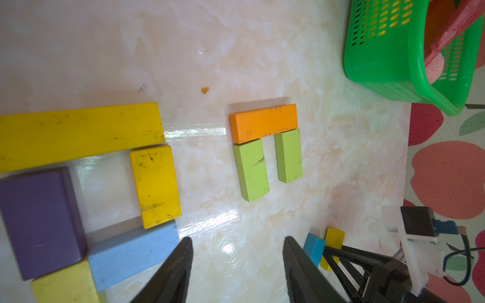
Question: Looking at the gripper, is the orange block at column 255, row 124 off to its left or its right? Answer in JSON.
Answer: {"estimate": "right"}

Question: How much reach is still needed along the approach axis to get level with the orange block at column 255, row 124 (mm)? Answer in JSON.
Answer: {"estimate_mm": 107}

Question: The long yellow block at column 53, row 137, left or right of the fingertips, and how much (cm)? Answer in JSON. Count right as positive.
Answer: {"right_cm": -11.4}

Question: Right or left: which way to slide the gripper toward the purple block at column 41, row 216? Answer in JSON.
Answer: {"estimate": "left"}

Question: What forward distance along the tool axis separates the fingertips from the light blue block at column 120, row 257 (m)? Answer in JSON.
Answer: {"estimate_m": 0.017}

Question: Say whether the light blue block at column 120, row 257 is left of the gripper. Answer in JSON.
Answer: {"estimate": true}

